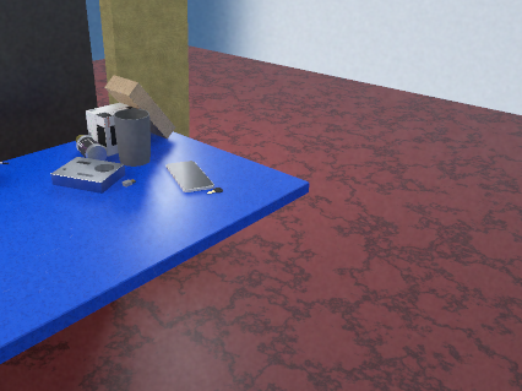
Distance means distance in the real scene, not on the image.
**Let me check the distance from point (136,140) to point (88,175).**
About 151 mm.

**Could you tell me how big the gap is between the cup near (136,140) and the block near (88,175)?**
About 45 mm.

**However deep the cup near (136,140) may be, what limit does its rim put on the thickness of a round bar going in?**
About 81 mm.

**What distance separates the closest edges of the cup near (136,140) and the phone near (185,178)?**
About 53 mm.

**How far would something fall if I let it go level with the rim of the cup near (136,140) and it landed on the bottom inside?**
About 117 mm.

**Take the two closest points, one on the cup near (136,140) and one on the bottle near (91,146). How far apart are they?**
About 28 mm.

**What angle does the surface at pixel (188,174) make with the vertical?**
About 90 deg.

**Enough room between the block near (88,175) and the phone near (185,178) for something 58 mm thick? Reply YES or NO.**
YES.

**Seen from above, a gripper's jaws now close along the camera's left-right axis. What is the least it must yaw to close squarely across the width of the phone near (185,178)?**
About 28 deg.

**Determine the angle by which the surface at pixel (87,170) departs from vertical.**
About 89 deg.

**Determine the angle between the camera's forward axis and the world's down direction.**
About 63 deg.

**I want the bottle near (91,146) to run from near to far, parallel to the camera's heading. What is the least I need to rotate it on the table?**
About 38 deg.

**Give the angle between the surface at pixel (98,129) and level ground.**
About 90 deg.

